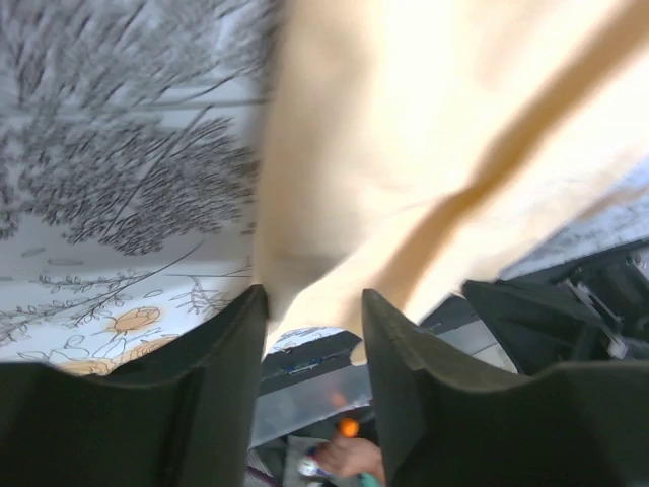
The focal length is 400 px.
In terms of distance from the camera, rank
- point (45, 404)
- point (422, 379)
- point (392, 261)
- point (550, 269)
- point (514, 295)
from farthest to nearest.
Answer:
1. point (550, 269)
2. point (514, 295)
3. point (392, 261)
4. point (422, 379)
5. point (45, 404)

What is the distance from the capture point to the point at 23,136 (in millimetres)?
81

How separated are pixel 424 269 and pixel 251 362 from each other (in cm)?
8.8

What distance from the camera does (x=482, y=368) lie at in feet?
0.244

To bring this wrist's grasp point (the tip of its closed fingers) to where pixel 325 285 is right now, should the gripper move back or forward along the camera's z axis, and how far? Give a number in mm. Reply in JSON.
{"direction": "forward", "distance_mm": 24}

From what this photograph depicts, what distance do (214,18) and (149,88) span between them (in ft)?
0.066

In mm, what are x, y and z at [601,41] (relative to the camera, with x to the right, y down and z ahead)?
(79, -57, 109)

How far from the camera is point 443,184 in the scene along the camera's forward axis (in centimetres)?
12.9

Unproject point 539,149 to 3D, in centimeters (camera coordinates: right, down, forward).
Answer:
(7.5, -3.3, 13.3)

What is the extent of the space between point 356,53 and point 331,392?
1.632ft

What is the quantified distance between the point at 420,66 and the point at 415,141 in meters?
0.021

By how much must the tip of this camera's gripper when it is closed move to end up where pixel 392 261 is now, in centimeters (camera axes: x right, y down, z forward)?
(3.5, -1.2, 2.5)

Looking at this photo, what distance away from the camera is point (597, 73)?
4.59 inches

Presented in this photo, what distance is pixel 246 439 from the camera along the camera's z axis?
11.5cm

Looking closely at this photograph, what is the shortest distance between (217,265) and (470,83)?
0.105 meters

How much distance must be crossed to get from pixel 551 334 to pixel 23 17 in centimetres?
31.2

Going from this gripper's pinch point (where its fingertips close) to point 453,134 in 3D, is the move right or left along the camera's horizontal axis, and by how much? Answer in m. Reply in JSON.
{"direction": "right", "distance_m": 0.040}

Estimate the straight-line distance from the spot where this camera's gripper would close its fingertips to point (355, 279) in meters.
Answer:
0.035

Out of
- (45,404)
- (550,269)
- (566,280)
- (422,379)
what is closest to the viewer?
(45,404)

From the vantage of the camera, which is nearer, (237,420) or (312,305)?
(237,420)

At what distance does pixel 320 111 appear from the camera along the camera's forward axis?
9.0cm

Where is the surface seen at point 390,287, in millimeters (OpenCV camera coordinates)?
(35, 19, 189)

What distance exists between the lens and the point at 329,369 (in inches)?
15.58

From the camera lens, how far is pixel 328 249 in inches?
5.11

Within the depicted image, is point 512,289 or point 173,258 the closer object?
point 173,258

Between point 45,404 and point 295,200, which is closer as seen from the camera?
point 45,404

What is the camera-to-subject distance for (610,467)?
0.099 ft
